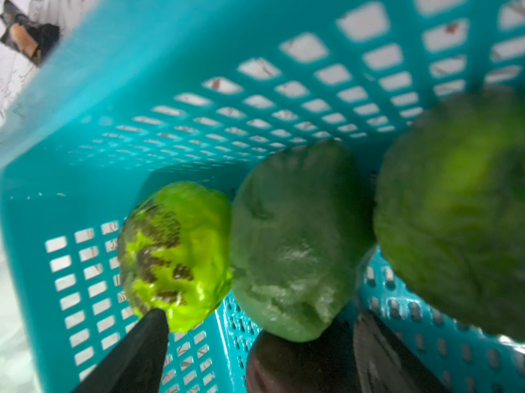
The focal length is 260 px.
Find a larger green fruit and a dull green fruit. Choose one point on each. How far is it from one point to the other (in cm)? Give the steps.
Larger green fruit: pixel (497, 211), depth ≈ 5.2 cm
Dull green fruit: pixel (294, 239), depth ≈ 9.2 cm
Difference across the image ≈ 3.8 cm
Depth difference = 9.2 − 5.2 = 4.0 cm
Total distance = √(difference across the image² + depth difference²) = √(3.8² + 4.0²) = 5.5 cm
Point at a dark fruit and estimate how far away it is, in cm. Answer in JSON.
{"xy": [294, 377], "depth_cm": 11.3}
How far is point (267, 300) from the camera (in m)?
0.098
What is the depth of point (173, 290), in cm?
12.0
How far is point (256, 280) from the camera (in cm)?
9.8
